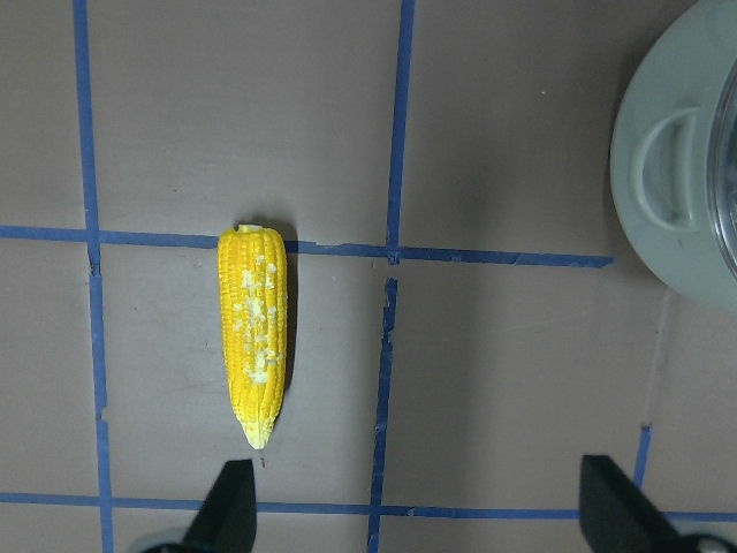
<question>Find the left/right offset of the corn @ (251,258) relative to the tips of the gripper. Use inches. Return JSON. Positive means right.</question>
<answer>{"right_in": -3.9}</answer>
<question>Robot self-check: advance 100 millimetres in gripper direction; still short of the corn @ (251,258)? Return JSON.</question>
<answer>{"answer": true}</answer>
